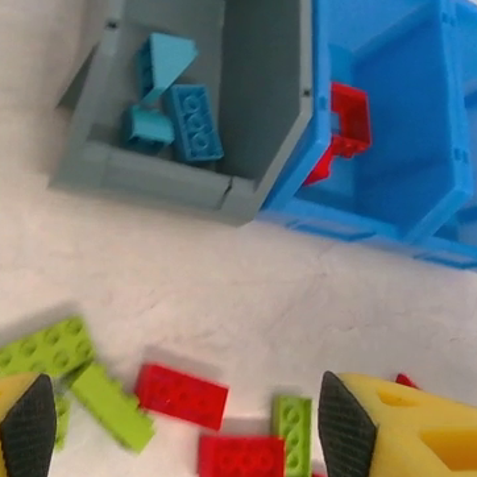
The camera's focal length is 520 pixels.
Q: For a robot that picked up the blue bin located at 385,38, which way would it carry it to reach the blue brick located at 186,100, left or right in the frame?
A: left
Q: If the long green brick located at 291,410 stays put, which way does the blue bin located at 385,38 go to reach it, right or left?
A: left
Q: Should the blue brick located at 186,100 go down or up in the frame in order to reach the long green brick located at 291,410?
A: down
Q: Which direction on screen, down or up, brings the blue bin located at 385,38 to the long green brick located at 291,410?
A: down
